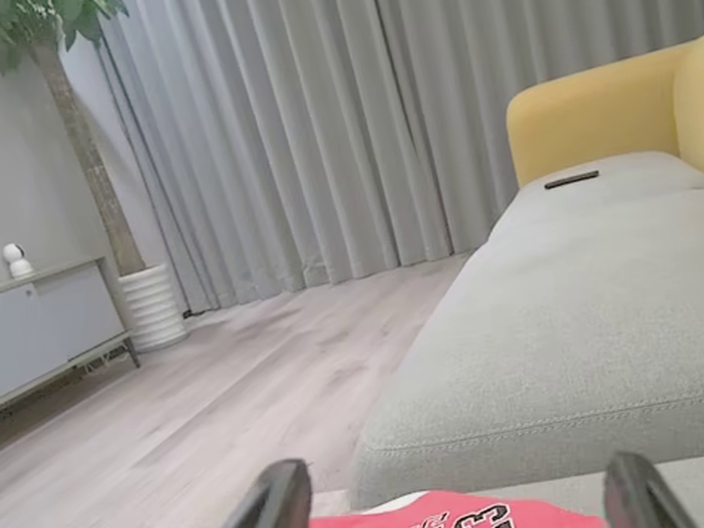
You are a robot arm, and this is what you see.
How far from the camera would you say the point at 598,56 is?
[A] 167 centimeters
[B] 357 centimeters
B
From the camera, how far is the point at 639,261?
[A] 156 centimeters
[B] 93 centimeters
B
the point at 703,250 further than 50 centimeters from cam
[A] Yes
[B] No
A
